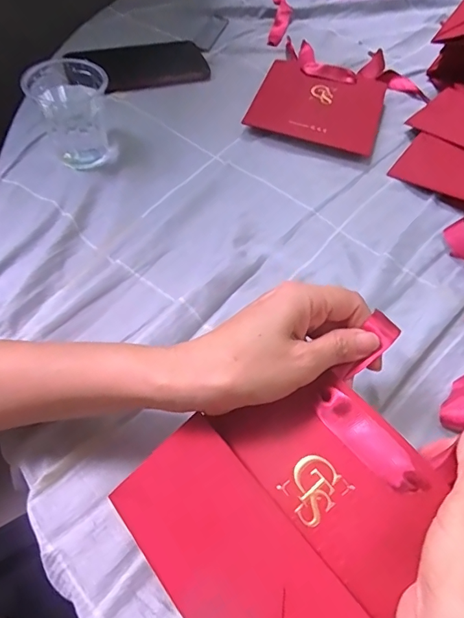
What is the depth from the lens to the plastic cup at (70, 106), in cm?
42.4
